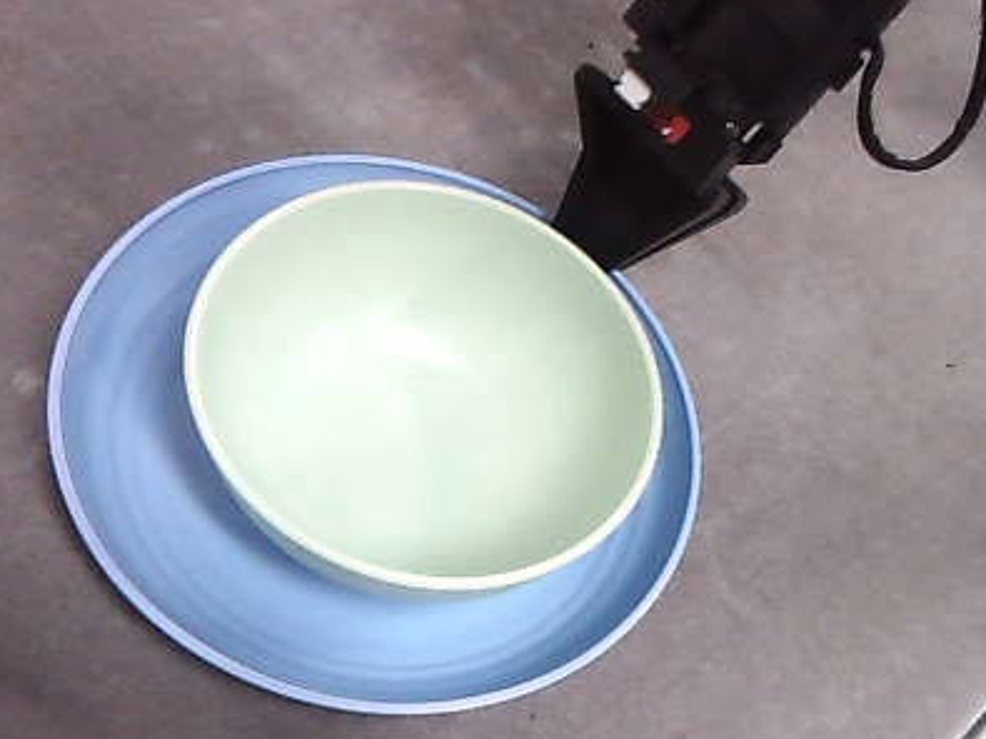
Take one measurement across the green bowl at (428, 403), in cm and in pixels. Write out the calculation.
Real size ≈ 14.7 cm
Edge pixels: (188, 386), (660, 386)
Apparent size = 660 − 188 = 472 px
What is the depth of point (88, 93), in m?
0.438
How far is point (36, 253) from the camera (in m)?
0.396
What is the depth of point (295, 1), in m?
0.498
